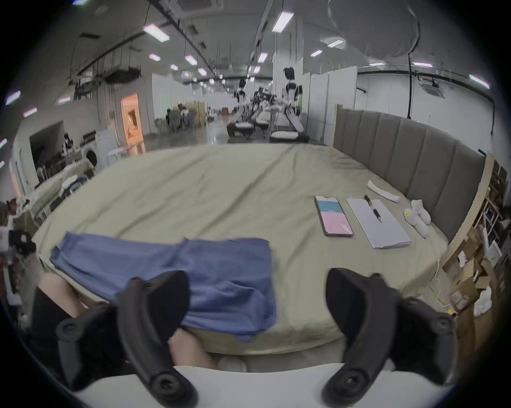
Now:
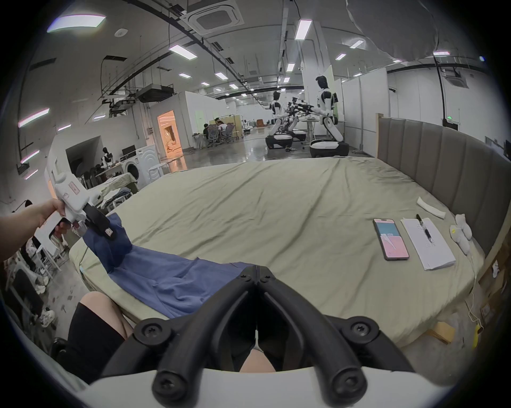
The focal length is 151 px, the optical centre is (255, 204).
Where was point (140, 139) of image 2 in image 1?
[101, 124]
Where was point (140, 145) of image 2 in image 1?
[100, 129]
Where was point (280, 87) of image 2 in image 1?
[249, 76]
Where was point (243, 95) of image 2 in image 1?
[211, 81]
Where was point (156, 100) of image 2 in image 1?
[122, 81]
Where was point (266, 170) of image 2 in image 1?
[217, 152]
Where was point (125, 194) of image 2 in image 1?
[81, 180]
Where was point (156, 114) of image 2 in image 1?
[120, 96]
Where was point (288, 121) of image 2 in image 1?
[252, 110]
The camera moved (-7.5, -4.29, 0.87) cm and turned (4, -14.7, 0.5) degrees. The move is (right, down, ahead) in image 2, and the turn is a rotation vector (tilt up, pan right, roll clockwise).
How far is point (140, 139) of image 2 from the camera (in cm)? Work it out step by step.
Match in image 1: (101, 124)
Lens distortion: too large to triangulate
Depth by eye ≈ 590.0 cm
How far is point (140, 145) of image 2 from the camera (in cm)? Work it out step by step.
Match in image 1: (100, 129)
Lens distortion: too large to triangulate
Depth by eye ≈ 600.8 cm
